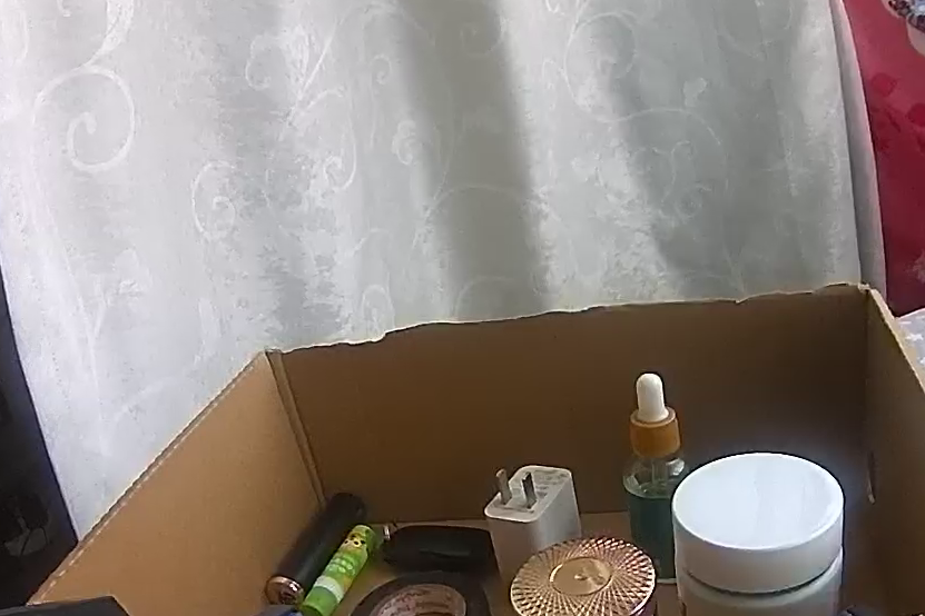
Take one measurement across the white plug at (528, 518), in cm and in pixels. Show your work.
Actual span ≈ 4.3 cm
Edge pixels: (488, 529), (577, 505)
Span in the image = sqrt((577 - 488)^2 + (529 - 505)^2) = 92 px
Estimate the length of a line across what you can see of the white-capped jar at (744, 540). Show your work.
Actual span ≈ 4.9 cm
Edge pixels: (675, 540), (844, 540)
Span in the image = 844 - 675 = 169 px
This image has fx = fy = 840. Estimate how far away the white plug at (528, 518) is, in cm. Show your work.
Distance from the camera = focal length * actual span / span in the image = 840 * 4.3 / 92 = 39.3 cm
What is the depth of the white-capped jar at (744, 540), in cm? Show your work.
Distance from the camera = focal length * actual span / span in the image = 840 * 4.9 / 169 = 24.4 cm
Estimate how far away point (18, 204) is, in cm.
38.2
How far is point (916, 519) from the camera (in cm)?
28.5
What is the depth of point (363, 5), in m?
0.830
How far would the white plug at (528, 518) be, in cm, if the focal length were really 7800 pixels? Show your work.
Distance from the camera = focal length * actual span / span in the image = 7800 * 4.3 / 92 = 364.6 cm
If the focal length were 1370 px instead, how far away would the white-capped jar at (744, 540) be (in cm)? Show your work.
Distance from the camera = focal length * actual span / span in the image = 1370 * 4.9 / 169 = 39.7 cm
